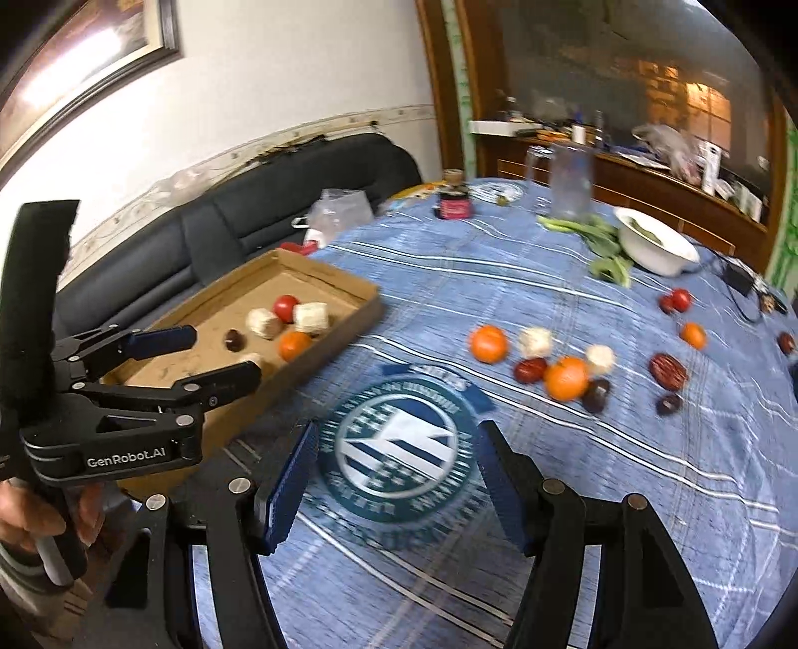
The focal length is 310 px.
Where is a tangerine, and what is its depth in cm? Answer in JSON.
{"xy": [488, 343], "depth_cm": 24.2}
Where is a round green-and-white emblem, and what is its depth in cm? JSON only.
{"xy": [399, 455], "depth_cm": 20.5}
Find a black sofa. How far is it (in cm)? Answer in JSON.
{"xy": [280, 215], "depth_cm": 102.0}
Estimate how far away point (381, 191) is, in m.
1.19
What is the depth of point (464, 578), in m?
0.14
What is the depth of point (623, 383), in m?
0.21
